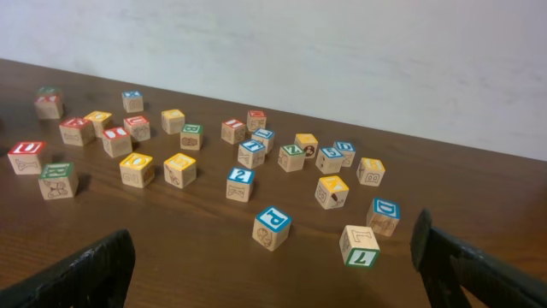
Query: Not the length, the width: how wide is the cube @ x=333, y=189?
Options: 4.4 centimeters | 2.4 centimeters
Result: 4.4 centimeters
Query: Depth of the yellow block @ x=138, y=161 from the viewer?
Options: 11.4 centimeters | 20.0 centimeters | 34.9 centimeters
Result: 34.9 centimeters
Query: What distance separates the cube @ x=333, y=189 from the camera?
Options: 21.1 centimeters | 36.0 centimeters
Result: 36.0 centimeters
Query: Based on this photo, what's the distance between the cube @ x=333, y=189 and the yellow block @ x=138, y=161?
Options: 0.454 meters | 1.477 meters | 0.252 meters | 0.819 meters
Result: 0.252 meters
